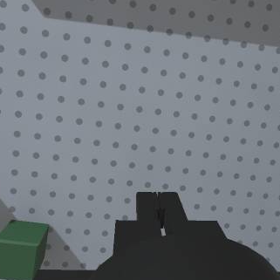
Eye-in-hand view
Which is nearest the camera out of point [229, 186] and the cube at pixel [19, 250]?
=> the cube at pixel [19, 250]
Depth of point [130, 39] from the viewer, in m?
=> 0.153 meters
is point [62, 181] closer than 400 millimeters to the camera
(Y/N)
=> Y
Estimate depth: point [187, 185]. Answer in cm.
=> 17.3 centimeters
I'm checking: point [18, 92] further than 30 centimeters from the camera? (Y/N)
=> N
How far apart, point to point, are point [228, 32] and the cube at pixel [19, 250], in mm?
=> 201 millimeters
